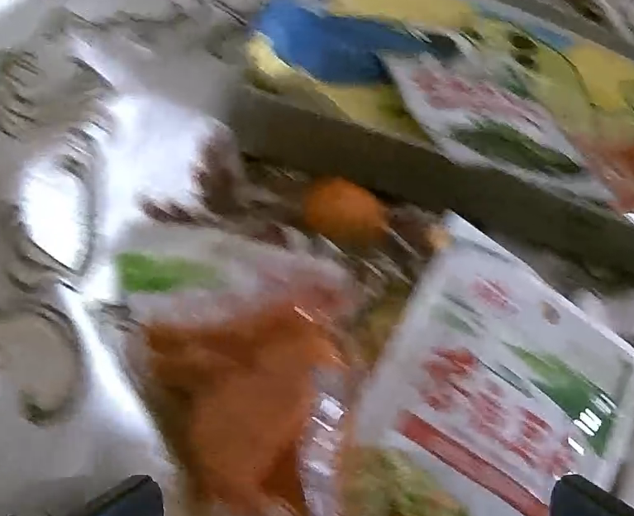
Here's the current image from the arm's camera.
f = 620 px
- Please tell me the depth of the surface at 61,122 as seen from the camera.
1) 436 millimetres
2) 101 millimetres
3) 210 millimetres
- 3
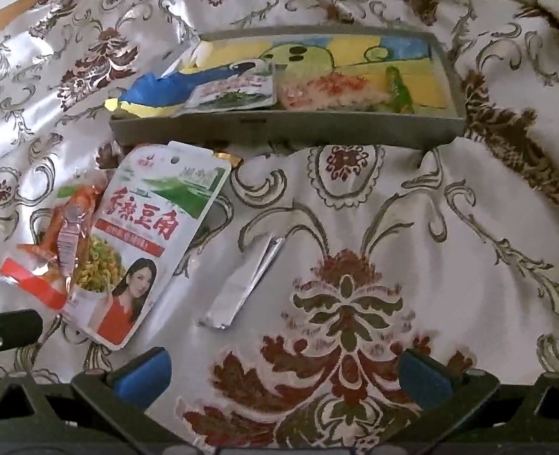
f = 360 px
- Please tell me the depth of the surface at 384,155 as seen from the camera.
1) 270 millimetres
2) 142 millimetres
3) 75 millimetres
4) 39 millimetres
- 1
